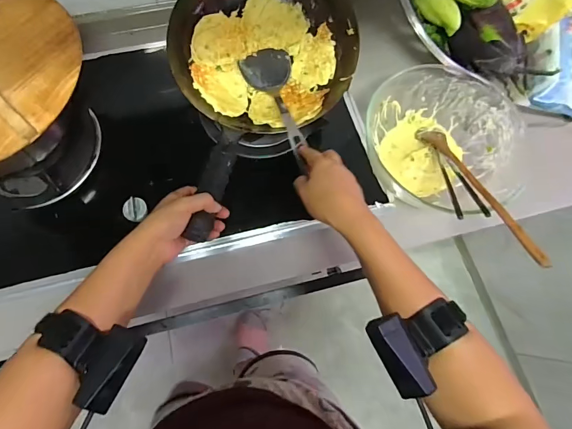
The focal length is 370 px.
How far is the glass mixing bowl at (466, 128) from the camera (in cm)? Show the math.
Edge pixels: (366, 135), (523, 135)
Physical span ≈ 28.0 cm
Apparent span = 523 - 366 = 157 px
Depth = focal length × physical span / apparent span = 370 × 28.0 / 157 = 66.0 cm
